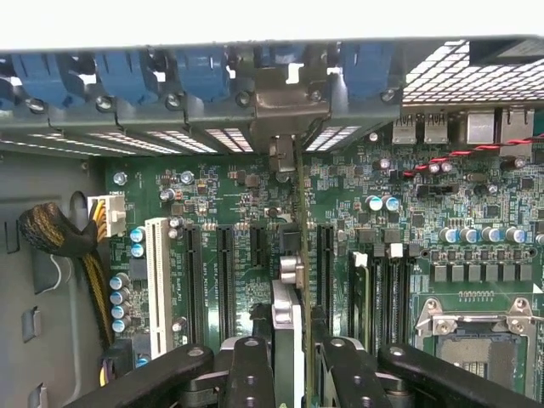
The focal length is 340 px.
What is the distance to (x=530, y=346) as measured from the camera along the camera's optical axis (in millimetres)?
211

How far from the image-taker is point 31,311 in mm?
156

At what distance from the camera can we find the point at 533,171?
20.4 cm

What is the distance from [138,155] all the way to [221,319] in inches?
4.45

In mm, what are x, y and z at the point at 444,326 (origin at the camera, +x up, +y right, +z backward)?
(-74, 108, -207)

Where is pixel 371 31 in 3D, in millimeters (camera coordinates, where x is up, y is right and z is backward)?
(29, 17, -55)

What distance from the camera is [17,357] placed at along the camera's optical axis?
5.80 inches

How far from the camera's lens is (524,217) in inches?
8.11

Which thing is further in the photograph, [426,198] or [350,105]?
[426,198]

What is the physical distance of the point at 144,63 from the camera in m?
0.085

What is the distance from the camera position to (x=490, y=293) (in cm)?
20.9

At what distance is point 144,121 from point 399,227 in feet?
0.540

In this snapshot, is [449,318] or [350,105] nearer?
[350,105]

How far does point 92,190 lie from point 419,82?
190 millimetres

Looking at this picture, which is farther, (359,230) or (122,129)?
(359,230)

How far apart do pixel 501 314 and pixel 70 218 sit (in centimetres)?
26.8

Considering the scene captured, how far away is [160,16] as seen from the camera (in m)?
0.055

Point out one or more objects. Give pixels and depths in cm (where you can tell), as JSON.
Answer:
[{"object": "gpu", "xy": [288, 301]}, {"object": "processor socket", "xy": [476, 341], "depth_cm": 20.9}, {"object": "motherboard", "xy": [213, 191], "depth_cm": 20.8}]
